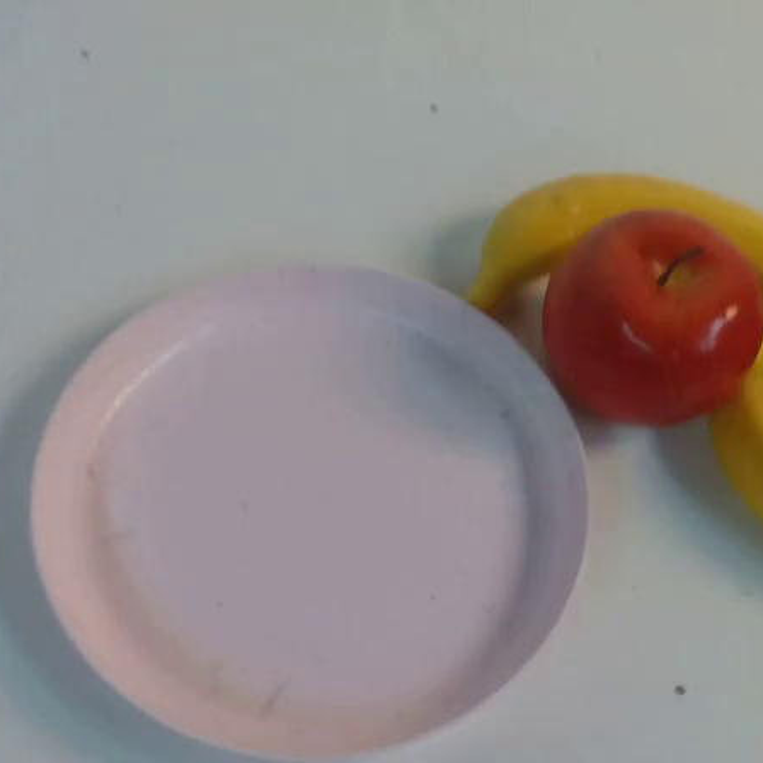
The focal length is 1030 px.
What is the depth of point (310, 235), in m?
0.413
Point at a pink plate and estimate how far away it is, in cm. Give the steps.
Location: (309, 510)
Edges: (31, 514), (588, 514)
Apparent size = 588 − 31 = 557 px
Actual size ≈ 18.4 cm
Distance from the camera = focal length × actual size / apparent size = 1030 × 18.4 / 557 = 34.0 cm
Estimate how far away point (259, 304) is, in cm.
38.2
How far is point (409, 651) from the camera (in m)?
0.338
